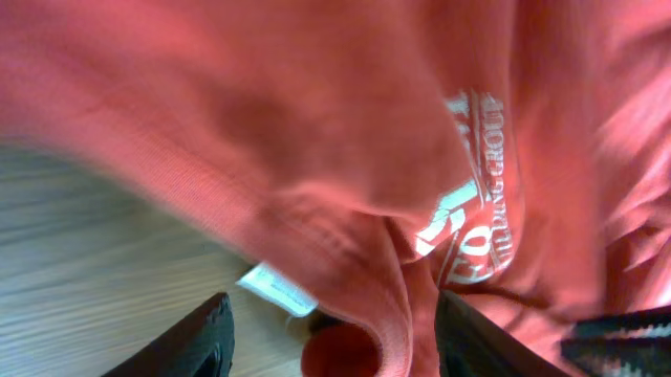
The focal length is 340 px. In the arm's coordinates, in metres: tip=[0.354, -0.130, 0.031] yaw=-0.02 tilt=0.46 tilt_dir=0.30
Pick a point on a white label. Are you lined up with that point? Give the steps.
White label: pixel (264, 282)
Where the gripper would land: (292, 251)
Gap right in the picture ~ -0.010 m
Gap up in the picture ~ -0.014 m
Picture right, in the arm's axes = (cos(yaw), sin(yaw)) = (cos(-0.02), sin(-0.02)) = (1.000, -0.020)
Picture up, in the arm's axes = (-sin(yaw), cos(yaw)) = (0.020, 1.000)
Move = gap right * picture right + gap up * picture up = -0.010 * (1.000, -0.020) + (-0.014) * (0.020, 1.000) = (-0.010, -0.014) m
Target = tip + move = (0.354, -0.130) + (-0.010, -0.014) = (0.344, -0.144) m
Length of the move = sqrt((-0.010)**2 + (-0.014)**2) = 0.017 m
Lined up (within 0.02 m)? 0.017 < 0.02, so yes
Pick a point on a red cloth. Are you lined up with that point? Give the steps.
Red cloth: pixel (360, 132)
Where the gripper would land: (292, 251)
Gap right in the picture ~ 0.029 m
Gap up in the picture ~ 0.042 m
Picture right, in the arm's axes = (cos(yaw), sin(yaw)) = (cos(-0.02), sin(-0.02)) = (1.000, -0.020)
Picture up, in the arm's axes = (-sin(yaw), cos(yaw)) = (0.020, 1.000)
Move = gap right * picture right + gap up * picture up = 0.029 * (1.000, -0.020) + 0.042 * (0.020, 1.000) = (0.030, 0.041) m
Target = tip + move = (0.354, -0.130) + (0.030, 0.041) = (0.384, -0.089) m
Length of the move = sqrt(0.030**2 + 0.041**2) = 0.051 m
Lined up (within 0.02 m)? 0.051 >= 0.02, so no
